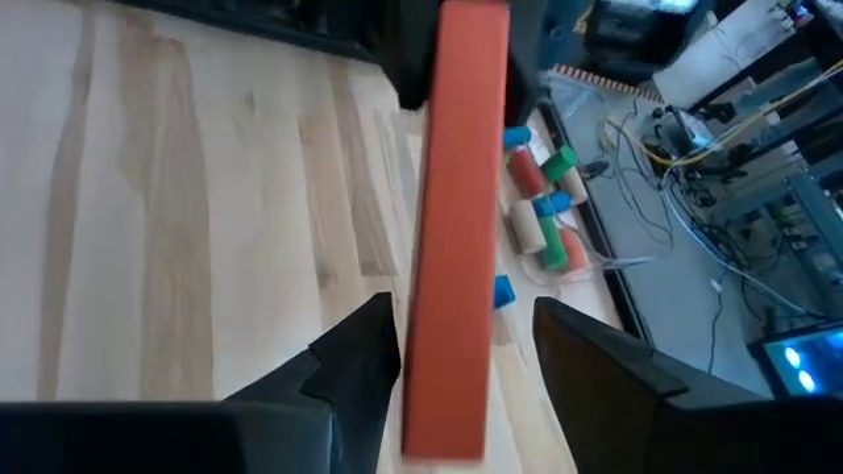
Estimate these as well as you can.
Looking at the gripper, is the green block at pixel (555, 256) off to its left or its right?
right
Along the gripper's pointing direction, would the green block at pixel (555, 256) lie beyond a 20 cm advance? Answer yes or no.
Yes
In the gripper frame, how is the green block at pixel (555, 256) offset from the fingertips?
Right 14.4 cm, then down 14.8 cm, then forward 39.0 cm
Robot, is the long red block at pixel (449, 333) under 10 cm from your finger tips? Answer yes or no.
Yes
